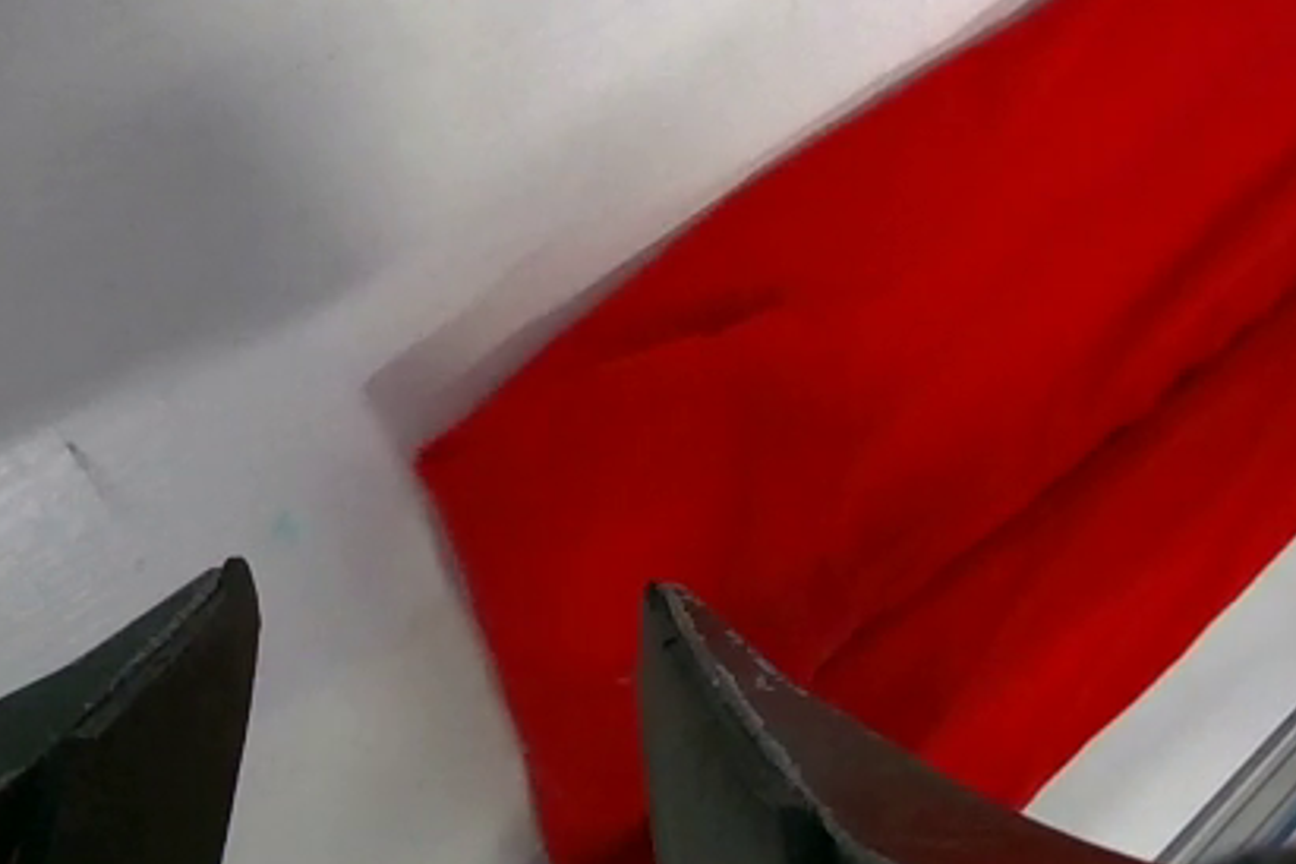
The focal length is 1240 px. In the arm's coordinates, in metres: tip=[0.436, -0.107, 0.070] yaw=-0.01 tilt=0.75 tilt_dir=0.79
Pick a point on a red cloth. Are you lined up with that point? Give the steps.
Red cloth: at (972, 405)
Where the gripper would land if lowered straight down: (257, 458)
Offset right in the picture ≈ 0.166 m
Offset up in the picture ≈ -0.017 m, after correcting for the viewing angle (in raw pixels, the point is above the landing spot)
Picture right, in the arm's axes = (cos(yaw), sin(yaw)) = (cos(-0.01), sin(-0.01)) = (1.000, -0.010)
Picture up, in the arm's axes = (-sin(yaw), cos(yaw)) = (0.010, 1.000)
Move = offset right · picture right + offset up · picture up = 0.166 · (1.000, -0.010) + (-0.017) · (0.010, 1.000) = (0.166, -0.019) m
Target = tip + move = (0.436, -0.107) + (0.166, -0.019) = (0.602, -0.126) m
Length of the move = √(0.166² + (-0.019)²) = 0.167 m
Lined up (within 0.02 m)? 0.167 ≥ 0.02, so no
